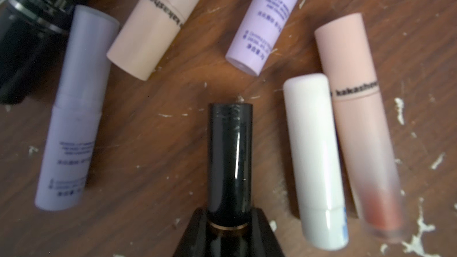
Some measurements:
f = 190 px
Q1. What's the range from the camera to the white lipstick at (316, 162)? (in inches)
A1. 3.2 in.

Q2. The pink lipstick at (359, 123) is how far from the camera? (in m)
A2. I'd say 0.083 m.

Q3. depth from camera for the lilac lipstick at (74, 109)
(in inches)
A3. I'd say 3.2 in.

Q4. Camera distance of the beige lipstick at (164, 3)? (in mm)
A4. 79 mm, roughly.

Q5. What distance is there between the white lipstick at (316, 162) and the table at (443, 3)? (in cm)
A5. Around 9.9 cm, point to point.

